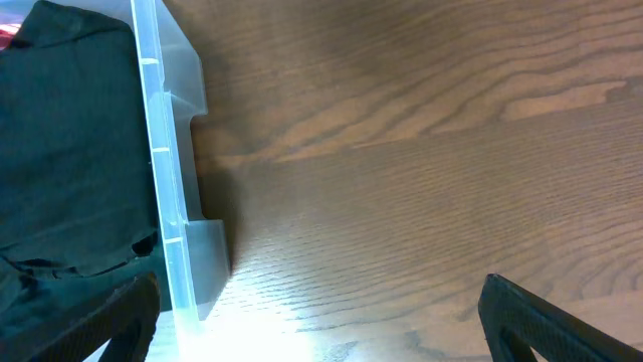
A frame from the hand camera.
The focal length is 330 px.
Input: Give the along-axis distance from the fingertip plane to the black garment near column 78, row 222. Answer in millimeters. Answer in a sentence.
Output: In the gripper's forward direction, the gap from the tips to the black garment near column 78, row 222 measures 127 millimeters.
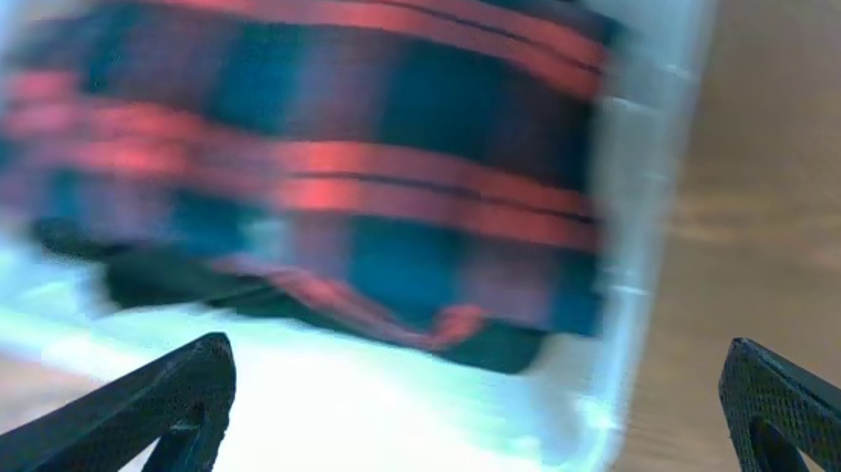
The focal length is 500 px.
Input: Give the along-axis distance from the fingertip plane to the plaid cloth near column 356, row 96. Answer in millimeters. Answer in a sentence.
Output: In the gripper's forward direction, the gap from the tips to the plaid cloth near column 356, row 96 measures 138 millimeters.
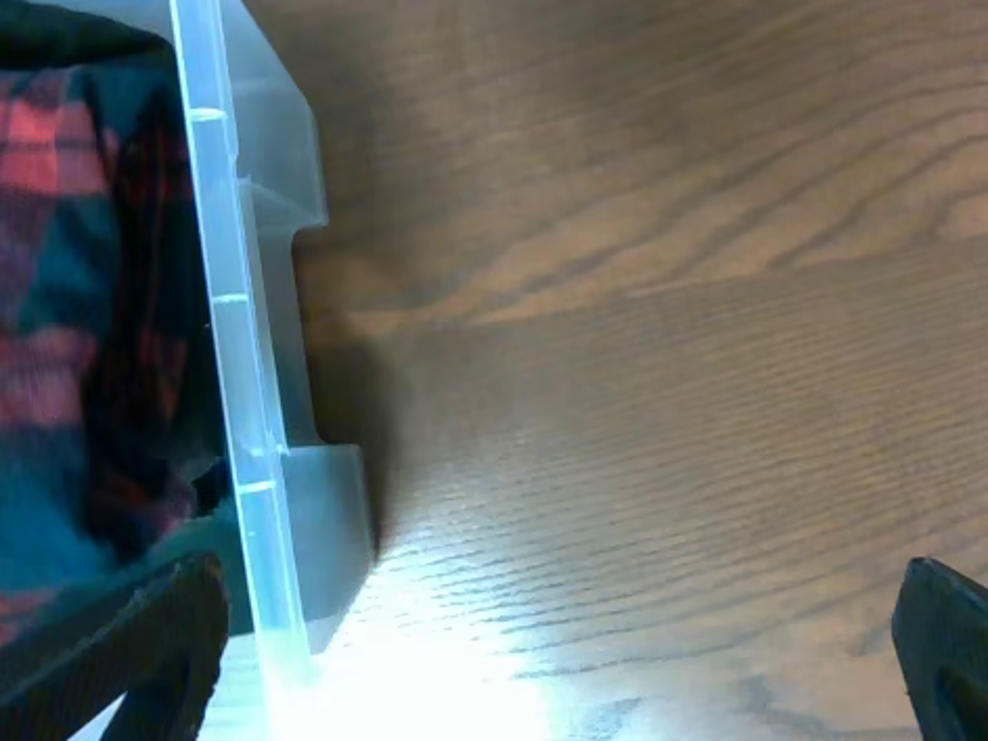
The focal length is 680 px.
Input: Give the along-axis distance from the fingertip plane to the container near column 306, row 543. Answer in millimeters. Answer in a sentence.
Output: In the gripper's forward direction, the gap from the tips to the container near column 306, row 543 measures 87 millimeters.
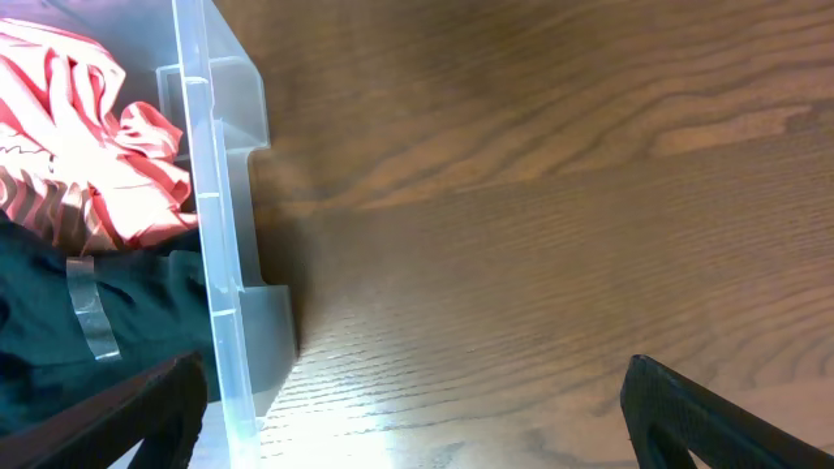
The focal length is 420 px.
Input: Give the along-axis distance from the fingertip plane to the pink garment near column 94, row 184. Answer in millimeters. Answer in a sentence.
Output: In the gripper's forward direction, the gap from the tips to the pink garment near column 94, row 184 measures 171 millimeters.
